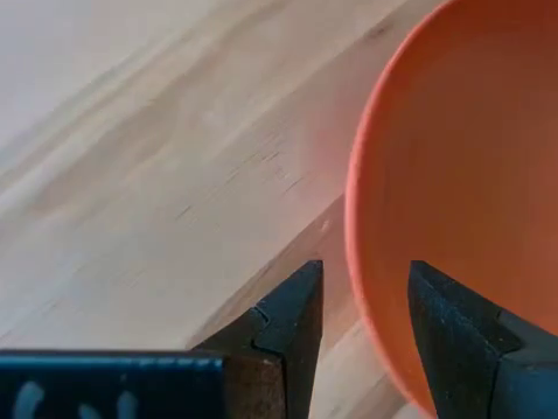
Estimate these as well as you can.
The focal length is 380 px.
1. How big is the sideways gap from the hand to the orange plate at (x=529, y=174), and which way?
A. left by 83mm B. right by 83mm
B
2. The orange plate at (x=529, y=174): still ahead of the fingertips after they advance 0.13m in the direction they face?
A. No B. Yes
A
